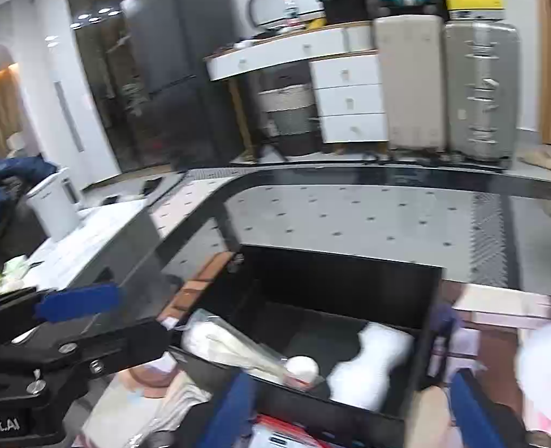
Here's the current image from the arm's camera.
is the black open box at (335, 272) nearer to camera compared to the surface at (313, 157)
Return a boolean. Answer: true
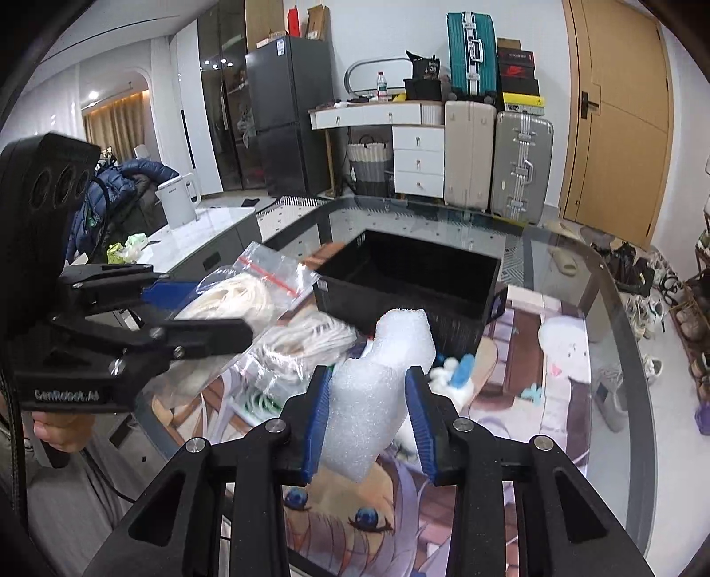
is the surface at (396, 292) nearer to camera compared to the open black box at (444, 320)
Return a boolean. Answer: false
